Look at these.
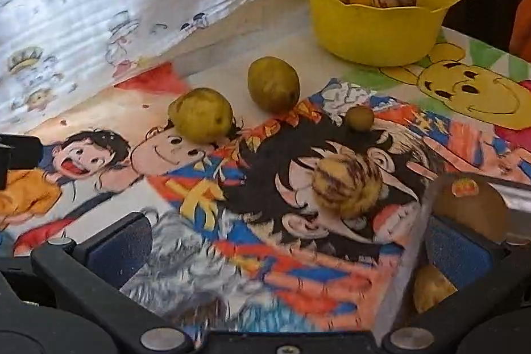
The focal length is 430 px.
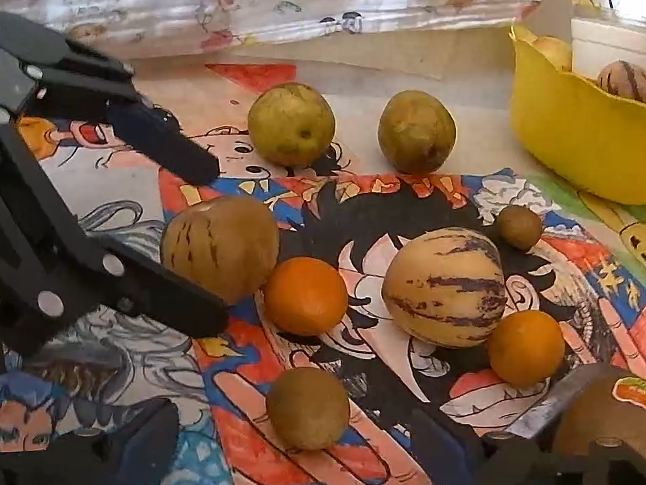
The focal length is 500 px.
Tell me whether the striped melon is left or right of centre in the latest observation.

right

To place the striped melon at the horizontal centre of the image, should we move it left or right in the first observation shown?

left

